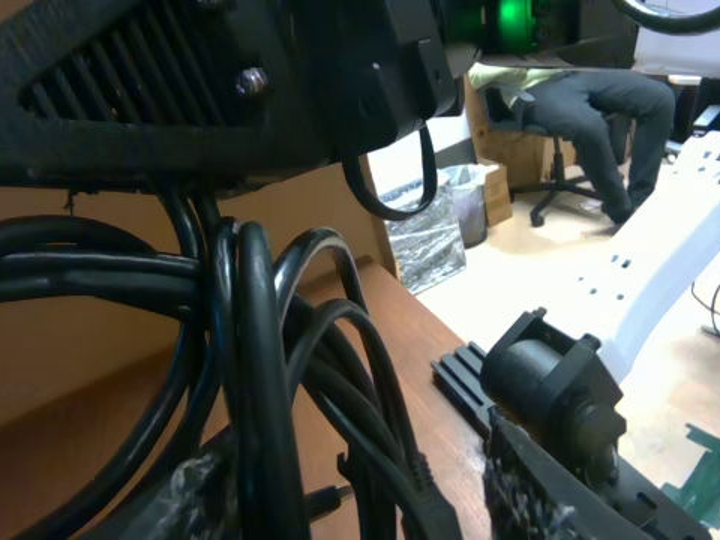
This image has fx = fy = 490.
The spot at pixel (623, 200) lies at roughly 2078 mm from the camera.
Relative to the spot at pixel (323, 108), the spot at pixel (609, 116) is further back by 1930 mm.
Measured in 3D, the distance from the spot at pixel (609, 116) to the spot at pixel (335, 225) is 1765 mm.
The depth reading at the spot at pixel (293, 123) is 126 mm.
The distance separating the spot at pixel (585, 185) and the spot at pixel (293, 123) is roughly 2684 mm.
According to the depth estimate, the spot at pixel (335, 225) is 841 mm from the camera.
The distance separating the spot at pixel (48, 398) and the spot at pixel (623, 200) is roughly 2155 mm.
